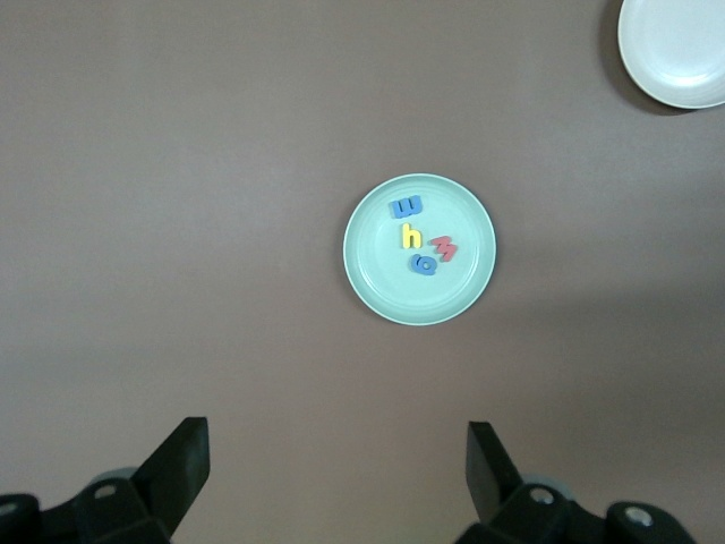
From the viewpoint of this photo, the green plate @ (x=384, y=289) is 23.8 inches away.
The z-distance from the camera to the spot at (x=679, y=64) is 21.7 inches.
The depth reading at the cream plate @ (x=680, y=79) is 21.8 inches.
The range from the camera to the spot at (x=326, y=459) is 25.6 inches.
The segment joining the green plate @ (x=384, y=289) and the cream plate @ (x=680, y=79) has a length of 18.2 inches.
